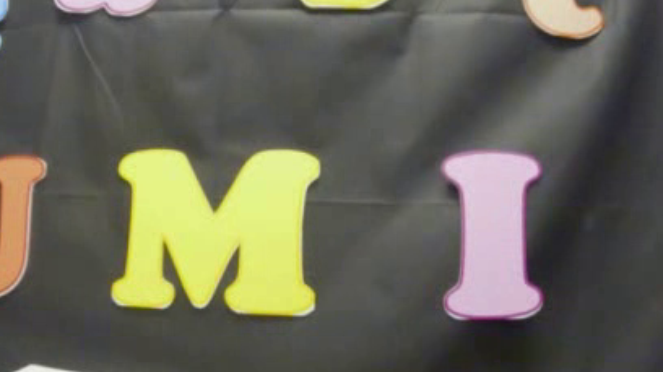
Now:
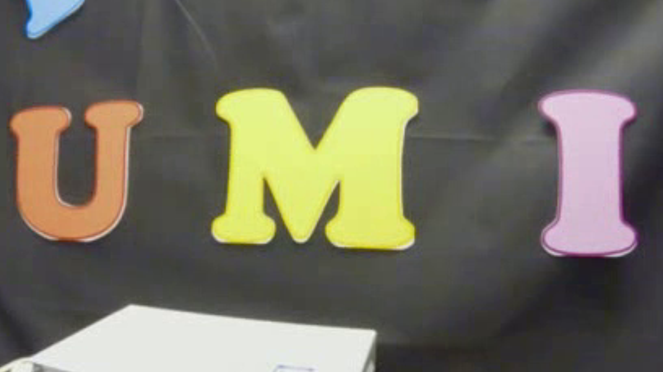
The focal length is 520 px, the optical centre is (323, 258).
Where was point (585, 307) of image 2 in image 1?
[490, 369]
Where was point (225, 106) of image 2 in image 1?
[127, 166]
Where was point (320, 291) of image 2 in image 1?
[219, 356]
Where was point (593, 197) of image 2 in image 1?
[497, 259]
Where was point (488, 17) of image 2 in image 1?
[394, 76]
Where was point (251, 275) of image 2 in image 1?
[149, 339]
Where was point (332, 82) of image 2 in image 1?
[234, 143]
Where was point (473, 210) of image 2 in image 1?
[374, 275]
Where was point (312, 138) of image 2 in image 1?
[213, 202]
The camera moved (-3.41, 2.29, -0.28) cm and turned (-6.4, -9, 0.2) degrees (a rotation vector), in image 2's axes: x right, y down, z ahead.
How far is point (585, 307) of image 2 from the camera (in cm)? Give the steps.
Match in image 1: (490, 369)
Lens distortion: too large to triangulate
Depth ~ 78.1 cm
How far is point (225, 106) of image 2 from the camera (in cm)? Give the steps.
Match in image 1: (127, 166)
Lens distortion: too large to triangulate
Depth ~ 85.3 cm
